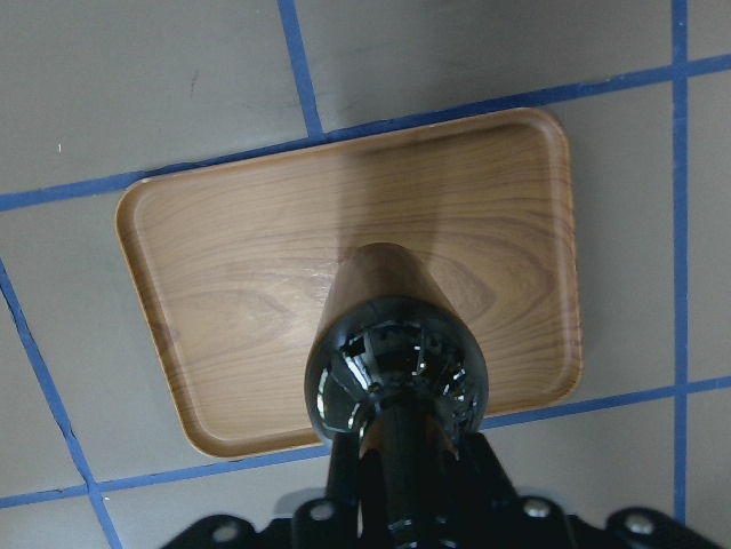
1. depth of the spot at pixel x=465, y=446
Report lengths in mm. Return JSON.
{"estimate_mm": 149}
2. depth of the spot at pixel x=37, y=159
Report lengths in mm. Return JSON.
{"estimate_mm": 355}
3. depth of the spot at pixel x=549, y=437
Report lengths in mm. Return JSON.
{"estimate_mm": 433}
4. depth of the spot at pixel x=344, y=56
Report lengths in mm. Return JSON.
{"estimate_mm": 339}
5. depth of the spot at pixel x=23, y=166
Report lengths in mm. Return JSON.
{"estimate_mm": 356}
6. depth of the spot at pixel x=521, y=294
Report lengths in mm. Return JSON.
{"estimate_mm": 391}
